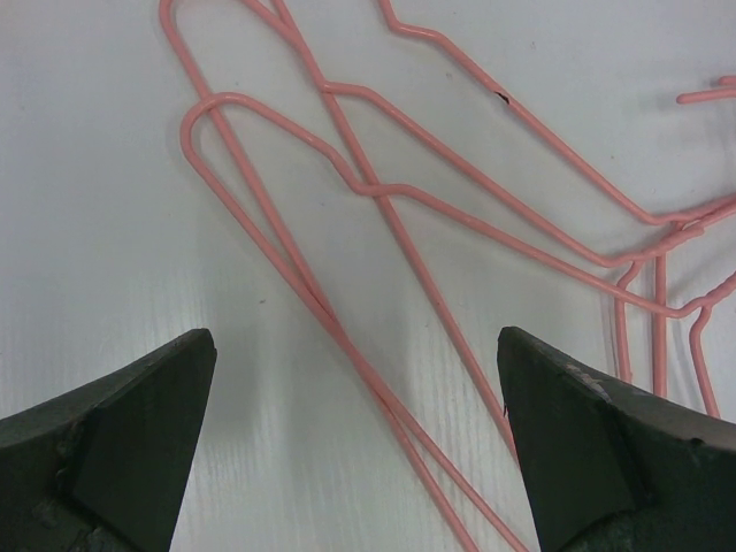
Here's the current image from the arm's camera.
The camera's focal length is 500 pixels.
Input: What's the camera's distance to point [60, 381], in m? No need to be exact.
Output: The depth is 0.19 m.
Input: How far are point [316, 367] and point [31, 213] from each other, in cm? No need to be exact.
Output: Roughly 13 cm.
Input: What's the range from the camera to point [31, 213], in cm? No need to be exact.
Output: I'd estimate 19 cm.
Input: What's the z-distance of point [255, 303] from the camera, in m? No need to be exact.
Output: Somewhere near 0.20 m.
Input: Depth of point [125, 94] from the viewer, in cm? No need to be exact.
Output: It's about 20 cm away.
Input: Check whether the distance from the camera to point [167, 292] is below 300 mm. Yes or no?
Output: yes
